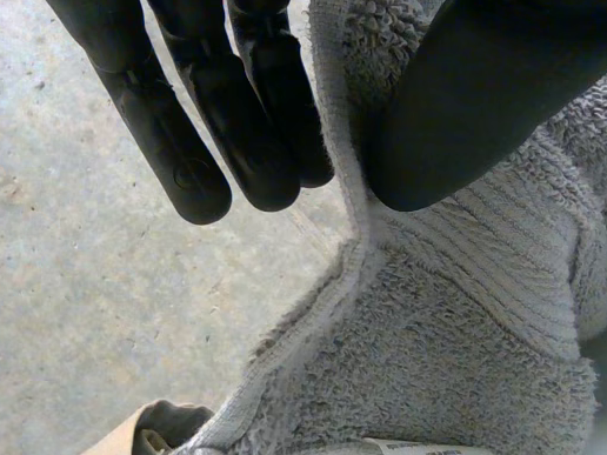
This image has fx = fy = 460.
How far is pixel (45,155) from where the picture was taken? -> 598 mm
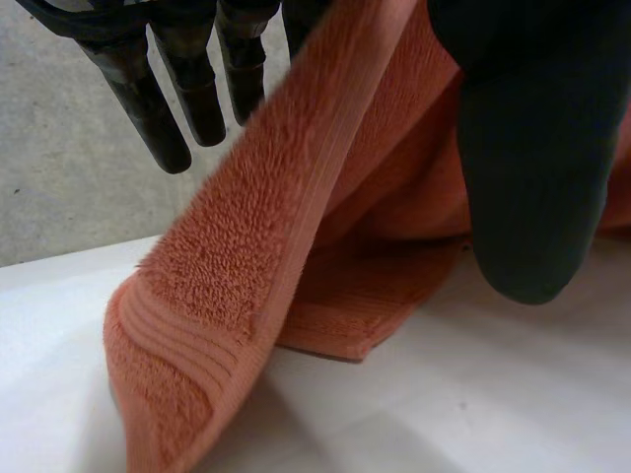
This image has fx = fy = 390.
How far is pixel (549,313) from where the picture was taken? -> 231 mm
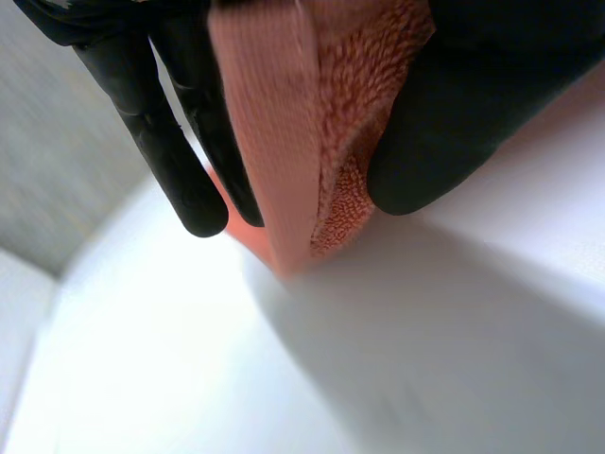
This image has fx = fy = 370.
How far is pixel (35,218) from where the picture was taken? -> 554 mm
